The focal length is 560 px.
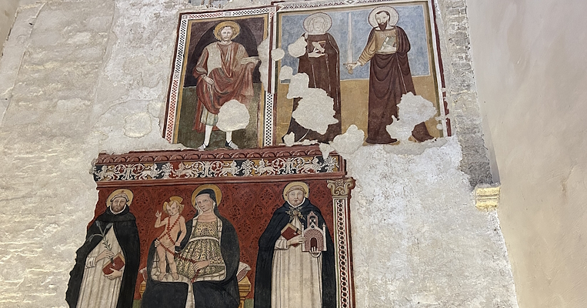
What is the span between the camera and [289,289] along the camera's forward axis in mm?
4016

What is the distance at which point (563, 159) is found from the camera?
2979mm

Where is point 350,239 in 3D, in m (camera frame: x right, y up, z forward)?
(0.42, -0.63, 4.13)

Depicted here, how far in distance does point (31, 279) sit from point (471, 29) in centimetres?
409

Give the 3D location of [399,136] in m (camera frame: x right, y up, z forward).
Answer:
(0.85, 0.14, 4.52)

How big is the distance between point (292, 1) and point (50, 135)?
2504mm

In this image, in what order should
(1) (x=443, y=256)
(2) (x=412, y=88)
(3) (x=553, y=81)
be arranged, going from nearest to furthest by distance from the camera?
(3) (x=553, y=81) < (1) (x=443, y=256) < (2) (x=412, y=88)

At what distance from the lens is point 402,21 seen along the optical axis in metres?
5.12

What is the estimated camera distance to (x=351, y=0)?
209 inches

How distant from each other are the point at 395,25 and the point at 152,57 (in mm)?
2242

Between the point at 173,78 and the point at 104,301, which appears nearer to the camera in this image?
the point at 104,301

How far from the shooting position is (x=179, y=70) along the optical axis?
5.11m

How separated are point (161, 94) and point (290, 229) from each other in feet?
5.73

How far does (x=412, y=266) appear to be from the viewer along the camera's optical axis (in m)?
4.02

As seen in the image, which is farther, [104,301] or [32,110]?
[32,110]

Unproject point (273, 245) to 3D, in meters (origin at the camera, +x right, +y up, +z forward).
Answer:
(-0.15, -0.67, 4.18)

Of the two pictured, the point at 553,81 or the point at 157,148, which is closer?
the point at 553,81

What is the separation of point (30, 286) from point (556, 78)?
3852 millimetres

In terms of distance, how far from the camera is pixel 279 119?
473cm

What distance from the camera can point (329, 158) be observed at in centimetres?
445

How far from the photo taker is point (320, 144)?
14.8 feet

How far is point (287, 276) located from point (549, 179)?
6.16ft

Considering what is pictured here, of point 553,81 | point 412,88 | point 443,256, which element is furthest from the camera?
point 412,88
